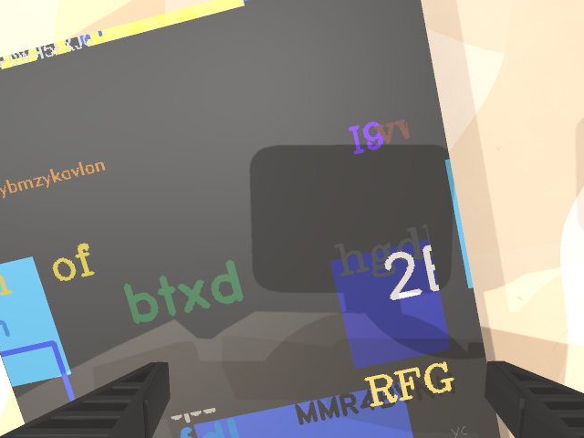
[request] Give the depth of the spot at pixel 128,97 relative to the camera. Use millimeters. A rough figure will do. Use a full sentence.
[reply] Relative to the camera, the spot at pixel 128,97 sits at a depth of 132 millimetres.
[request] How far away does the book near 222,220 sit from the point where this was shot, in millimeters? A rough figure will do. Use a full sentence.
[reply] The depth at the book near 222,220 is 137 millimetres.
[request] Which is closer: the spot at pixel 411,147, the spot at pixel 531,120? Use a full sentence.
[reply] Between the spot at pixel 411,147 and the spot at pixel 531,120, the one that comes first in depth is the spot at pixel 411,147.
